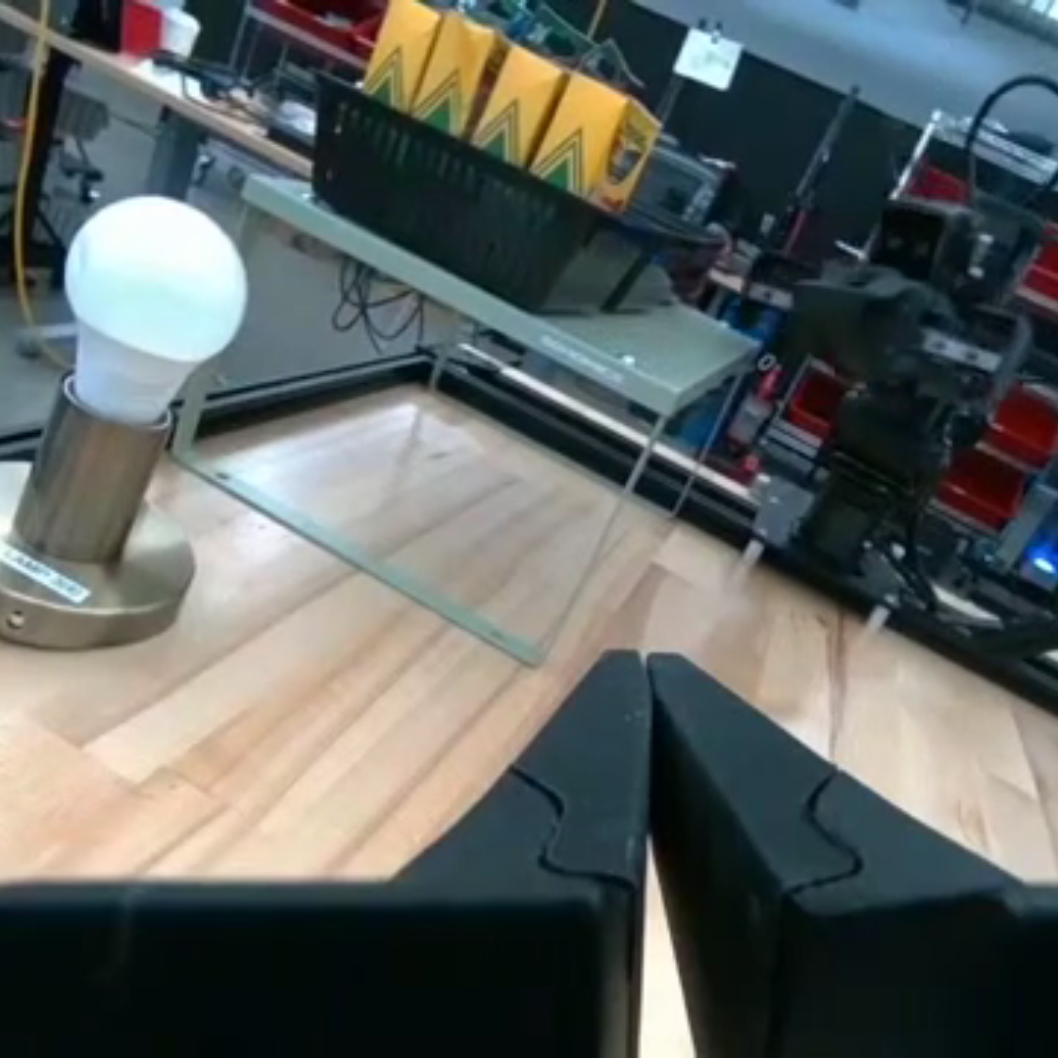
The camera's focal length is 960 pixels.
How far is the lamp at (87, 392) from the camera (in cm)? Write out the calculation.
Physical size ≈ 15.5 cm
Opposite edges: (38, 646), (125, 201)
Size in the image = sqrt((125 - 38)^2 + (646 - 201)^2) = 453 px
Distance = focal length * physical size / size in the image = 960 * 15.5 / 453 = 32.8 cm
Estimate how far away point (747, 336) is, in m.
0.66
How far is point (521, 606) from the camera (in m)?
0.52
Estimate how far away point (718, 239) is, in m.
0.62
